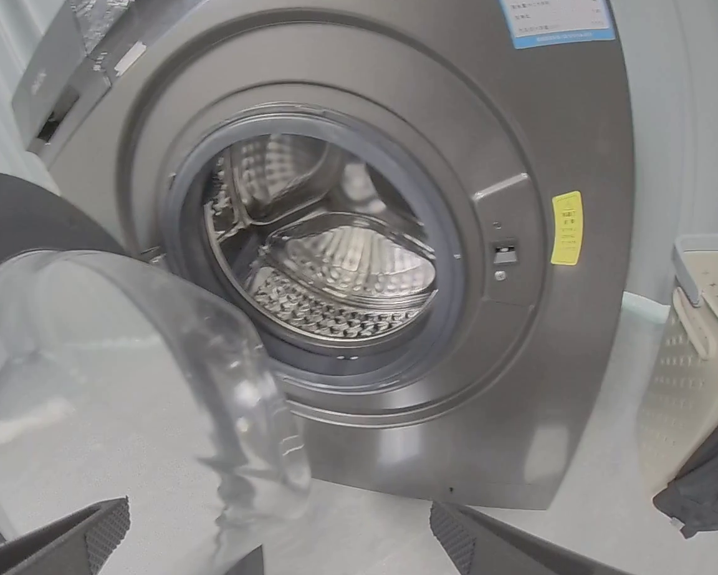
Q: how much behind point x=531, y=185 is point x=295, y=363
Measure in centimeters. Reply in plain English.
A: My estimate is 18.8 centimeters.
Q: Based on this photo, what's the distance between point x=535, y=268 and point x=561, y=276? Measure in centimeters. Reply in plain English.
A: My estimate is 2.1 centimeters.
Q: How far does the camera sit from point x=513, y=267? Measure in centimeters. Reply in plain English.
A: Somewhere near 25.5 centimeters.
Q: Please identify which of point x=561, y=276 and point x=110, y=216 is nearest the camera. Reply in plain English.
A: That would be point x=561, y=276.
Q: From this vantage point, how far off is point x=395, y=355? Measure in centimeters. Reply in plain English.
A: Depth: 35.3 centimeters.
